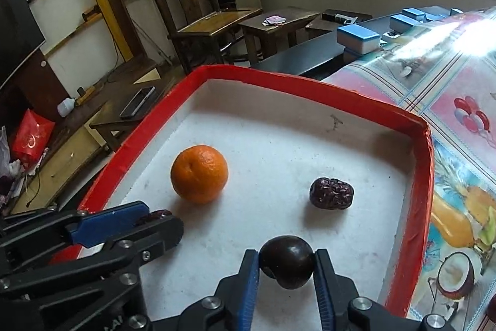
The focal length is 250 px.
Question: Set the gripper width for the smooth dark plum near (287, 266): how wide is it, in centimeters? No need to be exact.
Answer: Just about 3 cm.

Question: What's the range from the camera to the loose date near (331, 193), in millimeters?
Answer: I'd say 137 mm.

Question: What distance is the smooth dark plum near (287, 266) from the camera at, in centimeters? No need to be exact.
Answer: Close to 11 cm.

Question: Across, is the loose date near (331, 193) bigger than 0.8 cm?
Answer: Yep

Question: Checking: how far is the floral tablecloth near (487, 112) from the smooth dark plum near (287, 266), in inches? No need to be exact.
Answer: I'd say 9 in.

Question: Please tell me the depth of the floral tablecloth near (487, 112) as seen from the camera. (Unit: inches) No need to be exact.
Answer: Looks like 7 in.

